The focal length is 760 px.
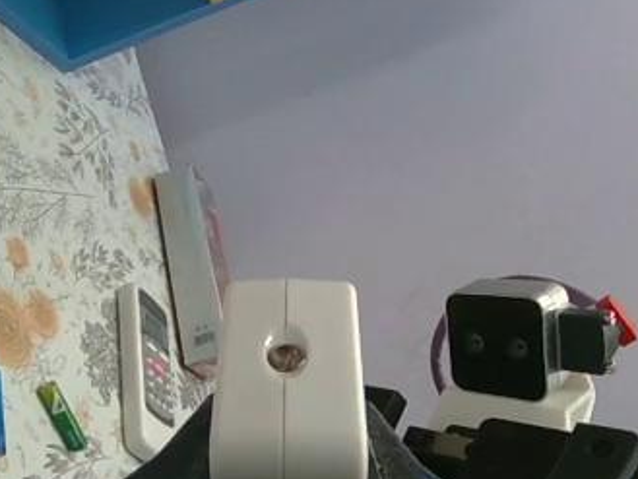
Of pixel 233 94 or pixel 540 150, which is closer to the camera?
pixel 540 150

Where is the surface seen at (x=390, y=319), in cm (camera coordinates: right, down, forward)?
(7.4, 8.3, 78.6)

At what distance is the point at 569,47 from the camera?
0.782 m

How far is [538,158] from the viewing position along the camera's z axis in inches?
30.56

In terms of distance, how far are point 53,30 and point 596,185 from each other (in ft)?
1.691

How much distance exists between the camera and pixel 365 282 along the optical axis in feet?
2.605

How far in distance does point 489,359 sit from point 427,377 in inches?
19.67

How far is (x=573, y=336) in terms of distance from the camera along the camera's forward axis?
274 millimetres

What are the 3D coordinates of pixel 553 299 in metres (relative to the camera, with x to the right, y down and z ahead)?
(0.085, 0.022, 0.275)

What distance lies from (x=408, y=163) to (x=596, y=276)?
0.716 ft

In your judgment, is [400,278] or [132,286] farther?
[400,278]

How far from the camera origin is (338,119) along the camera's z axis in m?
0.816

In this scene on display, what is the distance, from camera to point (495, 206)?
2.557ft

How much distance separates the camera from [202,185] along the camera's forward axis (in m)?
0.736

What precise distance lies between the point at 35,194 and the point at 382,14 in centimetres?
45.8

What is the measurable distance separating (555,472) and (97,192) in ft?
1.480

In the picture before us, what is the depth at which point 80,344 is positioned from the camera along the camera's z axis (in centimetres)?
48.0

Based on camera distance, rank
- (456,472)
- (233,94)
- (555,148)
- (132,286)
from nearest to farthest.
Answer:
(456,472), (132,286), (555,148), (233,94)

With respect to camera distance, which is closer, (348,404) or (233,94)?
(348,404)

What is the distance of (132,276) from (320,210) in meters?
0.264

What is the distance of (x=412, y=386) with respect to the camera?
77.4cm

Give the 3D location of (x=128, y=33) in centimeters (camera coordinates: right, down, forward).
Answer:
(-14.2, -15.2, 58.5)

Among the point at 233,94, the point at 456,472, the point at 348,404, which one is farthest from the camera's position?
the point at 233,94
